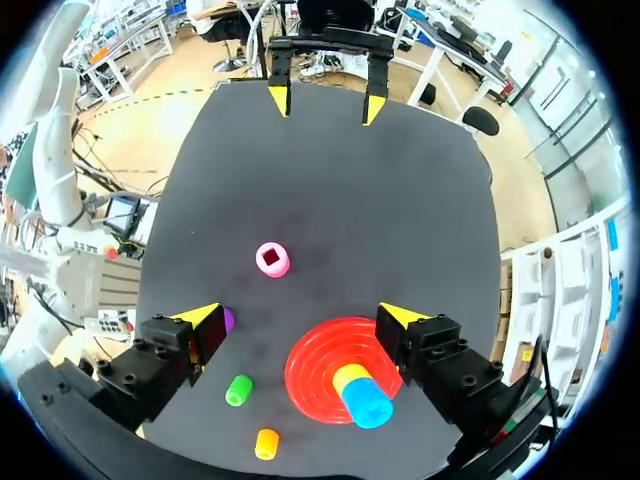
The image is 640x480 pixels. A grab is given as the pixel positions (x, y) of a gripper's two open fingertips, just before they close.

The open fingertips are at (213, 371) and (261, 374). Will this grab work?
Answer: No

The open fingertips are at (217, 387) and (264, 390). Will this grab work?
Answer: Yes

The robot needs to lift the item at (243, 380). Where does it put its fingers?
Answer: [[224, 379], [255, 398]]

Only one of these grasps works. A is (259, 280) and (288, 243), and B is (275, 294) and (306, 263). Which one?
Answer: A

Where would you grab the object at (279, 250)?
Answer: [[258, 277], [290, 247]]

